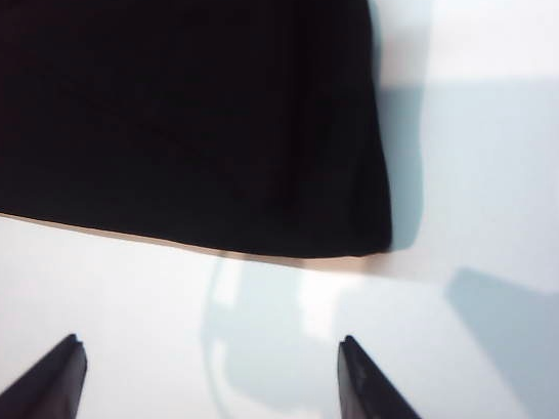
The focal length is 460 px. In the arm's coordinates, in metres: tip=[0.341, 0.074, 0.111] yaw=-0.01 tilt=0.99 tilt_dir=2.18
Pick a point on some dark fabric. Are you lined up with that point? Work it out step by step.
Dark fabric: pixel (160, 83)
Spot straight below the gripper: (392, 323)
Offset right in the image ≈ -0.126 m
Offset up in the image ≈ 0.114 m
Image right, in the arm's axes = (cos(yaw), sin(yaw)) = (cos(-0.01), sin(-0.01)) = (1.000, -0.010)
Image up, in the arm's axes = (-sin(yaw), cos(yaw)) = (0.010, 1.000)
Move = offset right × image right + offset up × image up = -0.126 × (1.000, -0.010) + 0.114 × (0.010, 1.000) = (-0.125, 0.115) m
New position = tip + move = (0.341, 0.074) + (-0.125, 0.115) = (0.216, 0.189) m
Length of the move = √((-0.125)² + 0.115²) = 0.170 m
Lined up (within 0.02 m)? 0.170 ≥ 0.02, so no
